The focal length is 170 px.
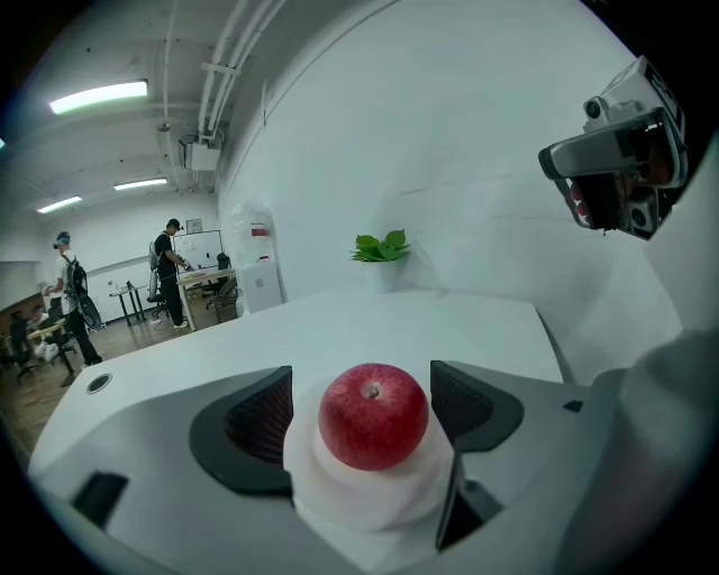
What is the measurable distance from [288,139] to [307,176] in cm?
43.1

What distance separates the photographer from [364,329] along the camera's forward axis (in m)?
0.317

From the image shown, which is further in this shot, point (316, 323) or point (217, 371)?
point (316, 323)

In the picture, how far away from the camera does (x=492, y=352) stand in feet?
0.664

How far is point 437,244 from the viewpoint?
47.0cm

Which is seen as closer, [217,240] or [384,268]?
[384,268]

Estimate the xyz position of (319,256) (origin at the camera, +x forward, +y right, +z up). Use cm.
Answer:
(87.9, -21.8, 15.0)

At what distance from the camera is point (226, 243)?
3318 millimetres

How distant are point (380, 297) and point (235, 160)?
3106mm

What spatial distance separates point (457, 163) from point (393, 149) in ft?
0.746

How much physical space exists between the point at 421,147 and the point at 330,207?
0.464m

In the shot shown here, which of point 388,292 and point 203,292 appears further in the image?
point 203,292

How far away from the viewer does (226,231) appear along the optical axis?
10.051 ft

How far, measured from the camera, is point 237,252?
1.180m

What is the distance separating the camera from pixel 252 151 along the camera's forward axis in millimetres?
1372

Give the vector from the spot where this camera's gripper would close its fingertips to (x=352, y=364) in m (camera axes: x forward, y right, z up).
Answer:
(0.114, -0.020, -0.058)

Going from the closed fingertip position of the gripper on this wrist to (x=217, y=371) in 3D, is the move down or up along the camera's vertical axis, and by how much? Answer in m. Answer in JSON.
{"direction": "down", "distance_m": 0.082}

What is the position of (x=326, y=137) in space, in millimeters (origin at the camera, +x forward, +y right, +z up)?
(667, -168, 721)

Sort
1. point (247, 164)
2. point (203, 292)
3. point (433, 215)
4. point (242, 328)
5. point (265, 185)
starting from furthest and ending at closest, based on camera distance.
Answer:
point (203, 292)
point (247, 164)
point (265, 185)
point (433, 215)
point (242, 328)

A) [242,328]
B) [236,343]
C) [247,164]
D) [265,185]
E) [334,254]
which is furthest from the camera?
[247,164]

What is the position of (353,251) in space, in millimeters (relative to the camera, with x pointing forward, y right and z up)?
(703, -31, 142)

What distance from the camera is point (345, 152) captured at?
24.31 inches

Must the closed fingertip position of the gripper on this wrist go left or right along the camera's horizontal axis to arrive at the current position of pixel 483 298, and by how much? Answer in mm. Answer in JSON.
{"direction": "right", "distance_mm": 323}

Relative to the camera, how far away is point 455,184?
1.294 feet

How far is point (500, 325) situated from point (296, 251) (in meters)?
1.072

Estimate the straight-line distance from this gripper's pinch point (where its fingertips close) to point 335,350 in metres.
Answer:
0.163

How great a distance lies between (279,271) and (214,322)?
2.029 meters
